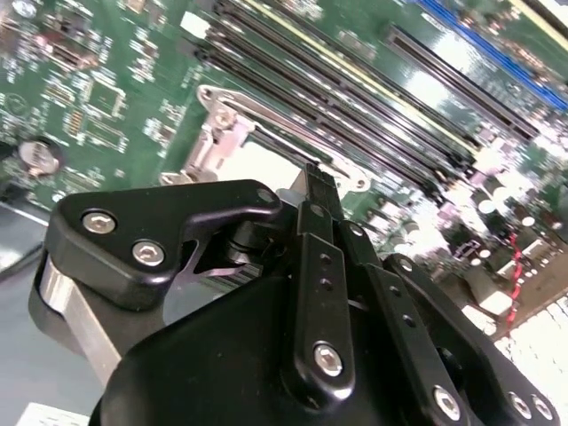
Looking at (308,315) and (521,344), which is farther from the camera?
(521,344)

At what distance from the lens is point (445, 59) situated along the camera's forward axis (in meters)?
0.16

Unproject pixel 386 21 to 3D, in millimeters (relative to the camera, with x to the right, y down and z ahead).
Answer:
(45, -83, 153)

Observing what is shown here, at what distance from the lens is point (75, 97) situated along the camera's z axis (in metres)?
0.18

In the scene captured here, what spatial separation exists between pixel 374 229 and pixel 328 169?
0.154 ft

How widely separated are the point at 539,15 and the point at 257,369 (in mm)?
112

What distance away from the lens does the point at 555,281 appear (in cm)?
19.1

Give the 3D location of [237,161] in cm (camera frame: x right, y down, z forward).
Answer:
(-2.4, -2.6, 18.4)

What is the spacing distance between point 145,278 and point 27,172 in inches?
7.22

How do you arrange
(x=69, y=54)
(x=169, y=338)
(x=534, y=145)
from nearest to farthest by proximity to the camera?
(x=169, y=338) < (x=69, y=54) < (x=534, y=145)

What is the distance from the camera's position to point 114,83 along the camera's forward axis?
0.570 feet

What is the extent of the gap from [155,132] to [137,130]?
10mm

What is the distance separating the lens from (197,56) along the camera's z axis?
15.1 cm

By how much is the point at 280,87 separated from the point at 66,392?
17.1cm

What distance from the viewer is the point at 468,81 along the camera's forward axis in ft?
0.52

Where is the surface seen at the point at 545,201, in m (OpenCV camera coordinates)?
(0.148, -0.005, 0.196)

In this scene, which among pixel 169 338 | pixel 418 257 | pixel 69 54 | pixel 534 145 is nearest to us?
pixel 169 338

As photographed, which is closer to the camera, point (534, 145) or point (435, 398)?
point (435, 398)

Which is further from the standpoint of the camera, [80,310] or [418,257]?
[418,257]

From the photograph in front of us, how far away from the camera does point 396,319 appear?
0.08 metres

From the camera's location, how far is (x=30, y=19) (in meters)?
0.16

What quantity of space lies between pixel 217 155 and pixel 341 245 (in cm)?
9.4

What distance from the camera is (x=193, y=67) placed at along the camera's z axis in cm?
16.8
